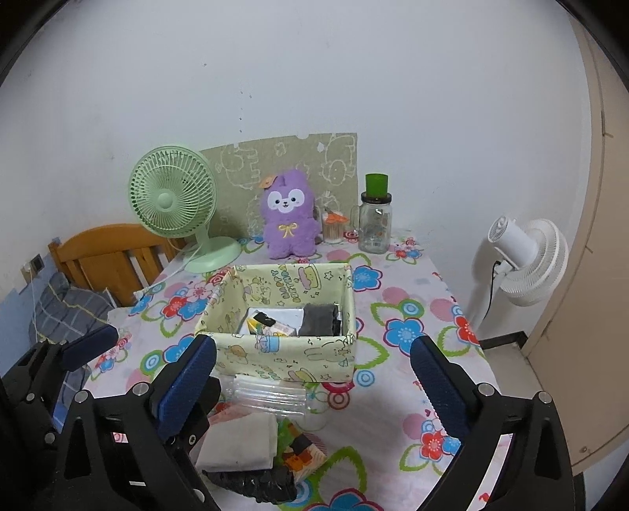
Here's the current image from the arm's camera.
What is the depth value of the fabric box at (283, 358)? -> about 0.268 metres
What's the depth of the grey sock at (319, 318) in this frame? -> about 0.325 metres
From this vantage point, how far off is the spot at (374, 335)? -> about 0.370 metres
whats closer to the camera the spot at (149, 235) or the spot at (316, 284) -> the spot at (316, 284)
Tell me the distance from the camera to the spot at (341, 206). -> about 0.661 metres
Find the real distance, not the image one, between the spot at (149, 235) and the fabric box at (283, 358). -> about 0.689 metres
